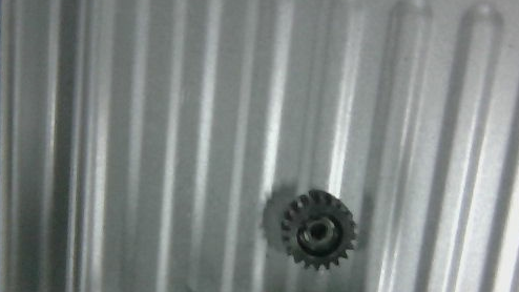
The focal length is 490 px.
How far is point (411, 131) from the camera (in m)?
0.144
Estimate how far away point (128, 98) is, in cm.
14.3
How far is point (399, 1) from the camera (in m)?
0.137
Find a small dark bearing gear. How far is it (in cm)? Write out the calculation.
Location: (316, 224)
Edges: (290, 254), (346, 207)
Span in the image = √((346 - 290)² + (254 - 207)²) = 73 px
Physical span ≈ 2.1 cm
Distance from the camera = focal length × physical span / span in the image = 490 × 2.1 / 73 = 14.1 cm
